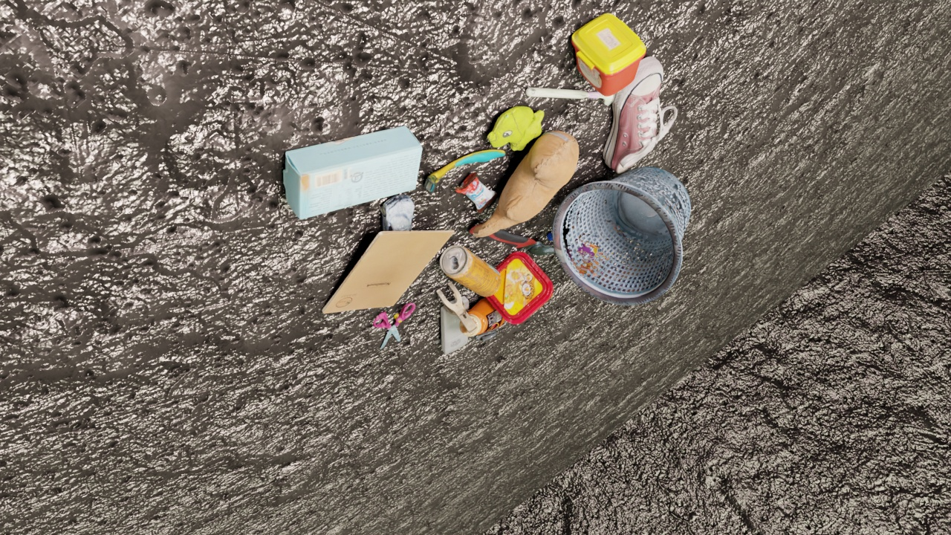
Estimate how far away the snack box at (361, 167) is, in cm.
87.8
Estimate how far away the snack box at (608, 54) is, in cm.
97.0
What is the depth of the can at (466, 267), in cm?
122.1
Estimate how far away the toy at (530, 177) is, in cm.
109.9
